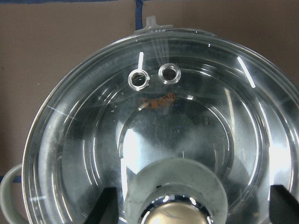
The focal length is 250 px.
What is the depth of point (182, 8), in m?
0.317
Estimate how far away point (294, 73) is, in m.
0.323
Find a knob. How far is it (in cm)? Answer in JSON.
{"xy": [174, 220], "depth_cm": 13.8}
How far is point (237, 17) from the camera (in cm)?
31.6
